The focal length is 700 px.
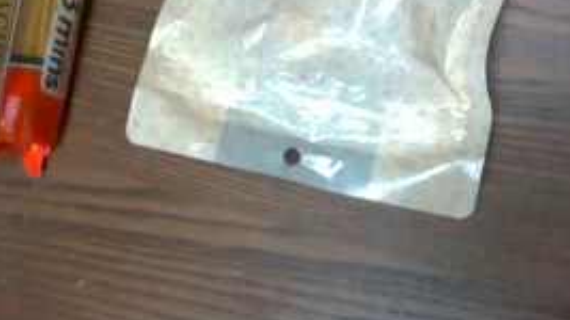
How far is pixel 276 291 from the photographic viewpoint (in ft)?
1.148

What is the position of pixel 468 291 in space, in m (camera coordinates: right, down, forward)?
(0.081, 0.058, 0.321)

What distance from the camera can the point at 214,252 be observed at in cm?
35.8

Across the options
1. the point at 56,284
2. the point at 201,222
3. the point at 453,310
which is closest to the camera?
the point at 453,310

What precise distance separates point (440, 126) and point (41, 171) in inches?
8.74

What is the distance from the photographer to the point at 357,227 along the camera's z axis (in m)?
0.333

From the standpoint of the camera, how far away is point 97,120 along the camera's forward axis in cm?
37.1

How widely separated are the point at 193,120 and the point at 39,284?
0.158 metres

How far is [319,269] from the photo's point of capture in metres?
0.341

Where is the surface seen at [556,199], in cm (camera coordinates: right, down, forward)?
(11.4, 1.6, 30.5)

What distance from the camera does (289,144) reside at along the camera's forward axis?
12.32 inches

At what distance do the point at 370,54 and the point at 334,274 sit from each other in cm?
10.9

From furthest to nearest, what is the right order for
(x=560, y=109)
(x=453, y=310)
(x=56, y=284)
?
(x=56, y=284)
(x=453, y=310)
(x=560, y=109)

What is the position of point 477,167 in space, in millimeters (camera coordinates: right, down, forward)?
(80, 3, 302)

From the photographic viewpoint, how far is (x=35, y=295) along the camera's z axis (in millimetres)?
397

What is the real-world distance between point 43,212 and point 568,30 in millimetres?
285

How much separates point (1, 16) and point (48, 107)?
0.185ft

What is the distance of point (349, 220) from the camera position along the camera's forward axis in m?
0.334

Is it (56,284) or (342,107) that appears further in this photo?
(56,284)

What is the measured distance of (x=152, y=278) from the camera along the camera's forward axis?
0.371m

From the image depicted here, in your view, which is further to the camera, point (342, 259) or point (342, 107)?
point (342, 259)

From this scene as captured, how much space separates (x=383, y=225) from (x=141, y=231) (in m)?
0.129

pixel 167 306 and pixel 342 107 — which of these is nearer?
pixel 342 107
